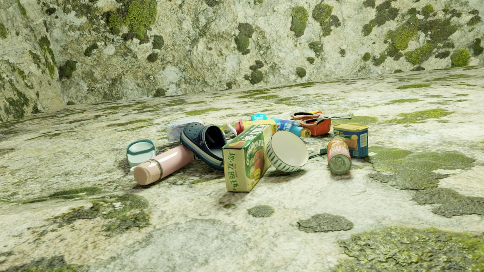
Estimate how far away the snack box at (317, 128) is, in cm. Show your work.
Edge pixels: (303, 126), (330, 126)
True size across the line of sight ≈ 9.9 cm
Apparent size = 330 - 303 = 27 px
Focal length ≈ 350 px
Depth = focal length * true size / apparent size = 350 * 9.9 / 27 = 128.3 cm
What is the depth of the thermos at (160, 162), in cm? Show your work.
Edge pixels: (134, 179), (191, 151)
True size across the line of sight ≈ 18.4 cm
Apparent size = sqrt((191 - 134)^2 + (179 - 151)^2) = 64 px
Depth = focal length * true size / apparent size = 350 * 18.4 / 64 = 100.6 cm
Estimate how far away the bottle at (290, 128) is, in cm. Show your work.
Edge pixels: (270, 118), (309, 130)
True size across the line of sight ≈ 14.7 cm
Apparent size = sqrt((309 - 270)^2 + (130 - 118)^2) = 41 px
Depth = focal length * true size / apparent size = 350 * 14.7 / 41 = 125.5 cm
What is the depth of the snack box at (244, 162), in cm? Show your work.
Edge pixels: (249, 127), (249, 191)
True size across the line of sight ≈ 17.1 cm
Apparent size = 191 - 127 = 64 px
Depth = focal length * true size / apparent size = 350 * 17.1 / 64 = 93.5 cm
